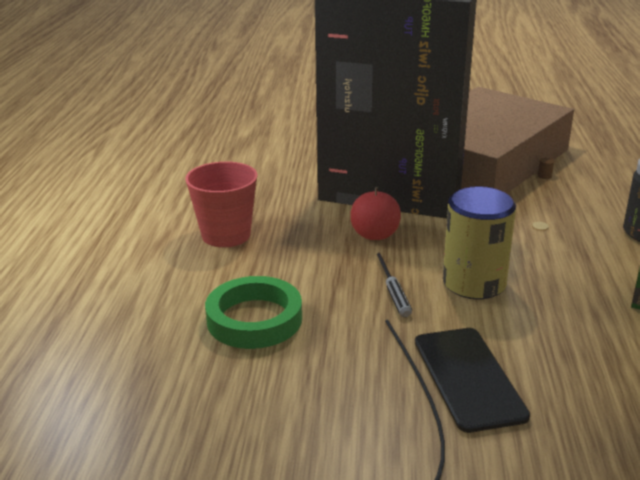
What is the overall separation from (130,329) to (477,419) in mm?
383

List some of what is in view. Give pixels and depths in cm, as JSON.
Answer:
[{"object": "screwdriver", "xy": [396, 291], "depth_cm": 90.7}, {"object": "phone", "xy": [471, 380], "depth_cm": 78.1}]

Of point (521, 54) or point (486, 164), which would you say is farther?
point (521, 54)

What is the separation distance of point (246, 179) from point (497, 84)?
71.2 cm

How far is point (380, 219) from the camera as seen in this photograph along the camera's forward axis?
1000 millimetres

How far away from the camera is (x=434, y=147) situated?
3.414 feet

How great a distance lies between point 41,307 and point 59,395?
164mm

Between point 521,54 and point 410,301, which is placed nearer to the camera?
point 410,301

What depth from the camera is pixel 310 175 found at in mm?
1209

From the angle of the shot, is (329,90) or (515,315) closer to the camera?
(515,315)

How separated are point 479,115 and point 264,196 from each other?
35.4 centimetres

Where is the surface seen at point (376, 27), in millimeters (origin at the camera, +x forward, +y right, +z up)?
(989, 69, 261)

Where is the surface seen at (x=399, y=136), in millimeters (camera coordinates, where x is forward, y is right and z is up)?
(1049, 104, 135)

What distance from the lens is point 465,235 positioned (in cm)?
87.8

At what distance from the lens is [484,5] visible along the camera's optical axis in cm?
209.8

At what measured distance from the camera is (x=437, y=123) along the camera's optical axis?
1.023 meters

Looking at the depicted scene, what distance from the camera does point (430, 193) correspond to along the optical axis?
1.074m

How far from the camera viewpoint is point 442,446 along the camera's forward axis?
2.329 ft
